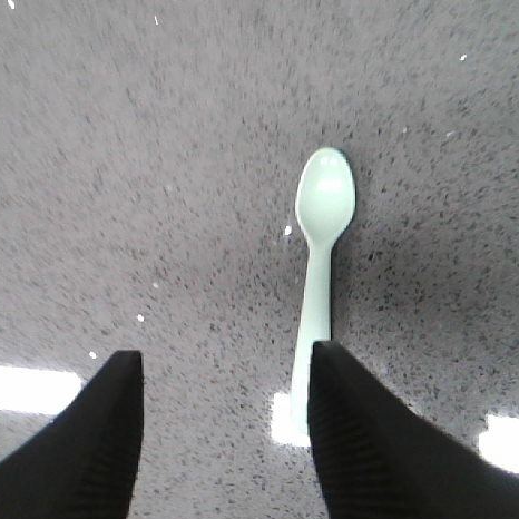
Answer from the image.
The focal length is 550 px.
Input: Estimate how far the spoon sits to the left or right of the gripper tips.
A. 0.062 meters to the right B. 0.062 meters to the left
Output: A
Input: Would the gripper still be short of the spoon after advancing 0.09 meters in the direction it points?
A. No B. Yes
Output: B
